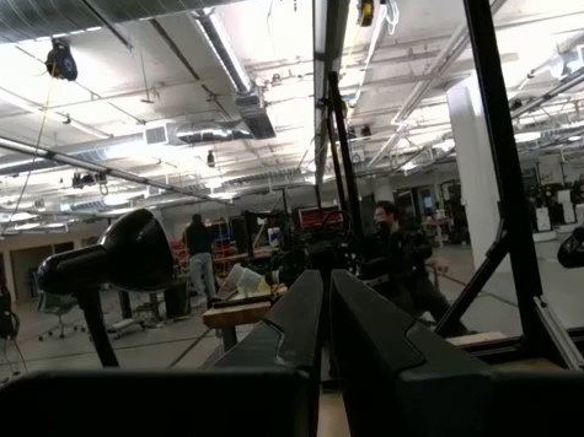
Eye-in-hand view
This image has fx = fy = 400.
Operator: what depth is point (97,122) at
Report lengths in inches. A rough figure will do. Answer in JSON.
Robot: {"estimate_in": 197}
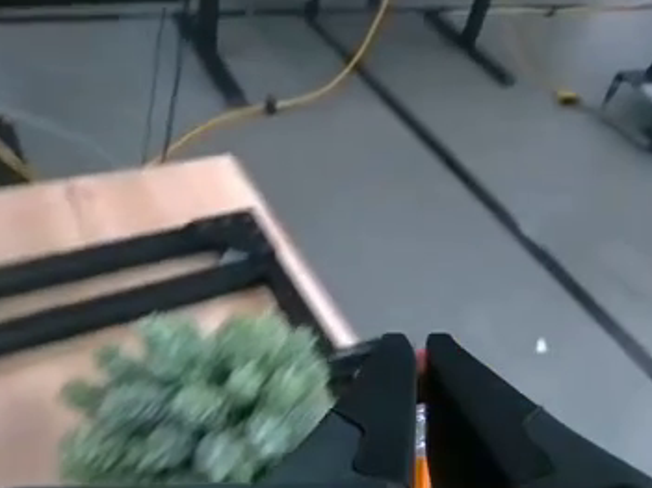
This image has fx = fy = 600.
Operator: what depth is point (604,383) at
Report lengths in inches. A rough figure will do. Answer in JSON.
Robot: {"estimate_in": 63}
